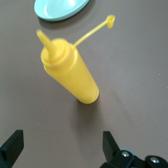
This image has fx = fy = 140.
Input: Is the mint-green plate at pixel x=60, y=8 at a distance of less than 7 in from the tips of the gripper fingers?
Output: no
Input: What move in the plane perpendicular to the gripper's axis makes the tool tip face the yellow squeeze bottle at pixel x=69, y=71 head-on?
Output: 0.3 in right, 2.9 in up
